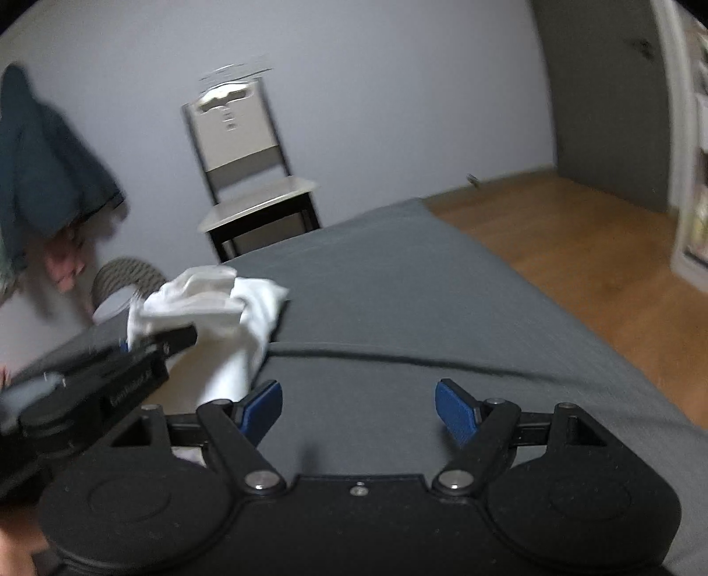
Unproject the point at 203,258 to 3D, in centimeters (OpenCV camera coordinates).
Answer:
(-77.0, -23.8, 146.8)

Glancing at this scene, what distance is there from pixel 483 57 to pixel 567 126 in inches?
25.71

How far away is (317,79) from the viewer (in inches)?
47.77

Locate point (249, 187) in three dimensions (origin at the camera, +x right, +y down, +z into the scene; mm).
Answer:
(-495, -530, 1328)

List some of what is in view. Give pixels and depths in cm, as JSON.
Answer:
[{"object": "grey bed cover", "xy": [443, 310], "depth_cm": 27.9}]

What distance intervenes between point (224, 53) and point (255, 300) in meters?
1.413

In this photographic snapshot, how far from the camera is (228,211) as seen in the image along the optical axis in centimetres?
108.2

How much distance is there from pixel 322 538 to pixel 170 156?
62.29 inches

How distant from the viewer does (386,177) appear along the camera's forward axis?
1.544 m

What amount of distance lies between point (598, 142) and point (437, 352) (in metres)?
1.939

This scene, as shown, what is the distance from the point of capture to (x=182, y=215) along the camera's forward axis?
133.0 cm

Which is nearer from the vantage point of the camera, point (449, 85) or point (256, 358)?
point (256, 358)

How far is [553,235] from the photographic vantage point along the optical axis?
1.236 m

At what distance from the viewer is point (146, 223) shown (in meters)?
1.279

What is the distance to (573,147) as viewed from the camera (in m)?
1.525

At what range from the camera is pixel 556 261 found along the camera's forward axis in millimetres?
1093

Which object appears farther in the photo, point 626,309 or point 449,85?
point 449,85

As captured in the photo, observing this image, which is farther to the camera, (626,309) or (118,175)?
(118,175)
